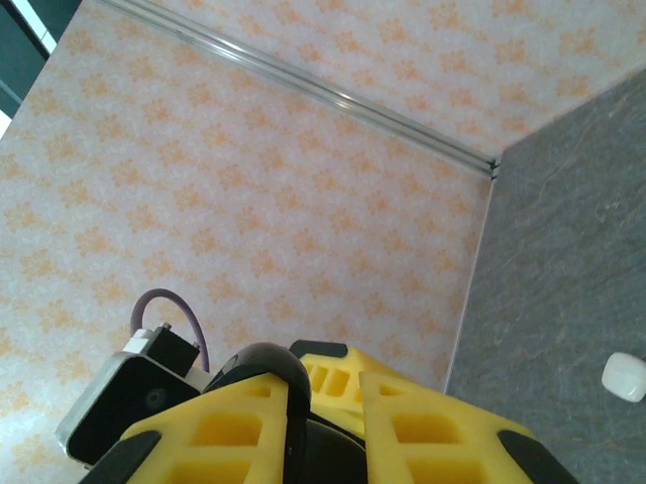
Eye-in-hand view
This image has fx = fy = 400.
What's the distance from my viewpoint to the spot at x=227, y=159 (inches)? That's 31.8 in.
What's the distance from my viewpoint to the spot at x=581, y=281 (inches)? That's 21.1 in.
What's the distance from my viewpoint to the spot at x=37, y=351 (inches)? That's 26.3 in.
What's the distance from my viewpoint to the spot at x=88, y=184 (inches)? That's 29.0 in.
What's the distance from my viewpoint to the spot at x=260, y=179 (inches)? That's 32.1 in.
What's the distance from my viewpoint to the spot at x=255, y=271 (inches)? That's 30.8 in.
